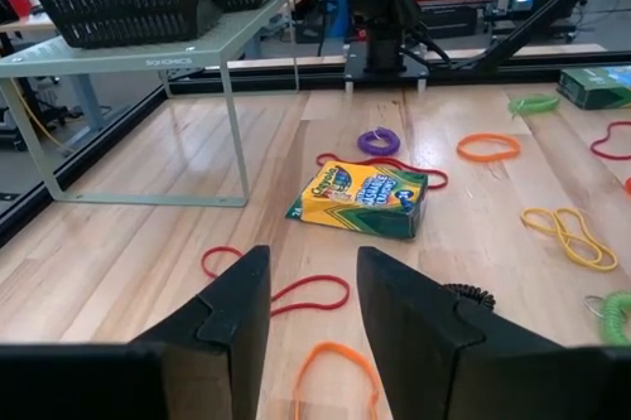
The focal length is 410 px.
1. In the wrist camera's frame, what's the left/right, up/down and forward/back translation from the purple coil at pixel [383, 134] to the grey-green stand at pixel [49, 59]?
32.7 centimetres to the left, 4.8 centimetres up, 12.3 centimetres back
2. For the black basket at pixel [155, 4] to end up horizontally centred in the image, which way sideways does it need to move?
Right
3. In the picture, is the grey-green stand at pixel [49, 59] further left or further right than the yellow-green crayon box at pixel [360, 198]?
Left
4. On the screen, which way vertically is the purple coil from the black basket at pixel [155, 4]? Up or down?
Down
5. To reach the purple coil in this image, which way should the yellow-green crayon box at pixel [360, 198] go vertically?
Up
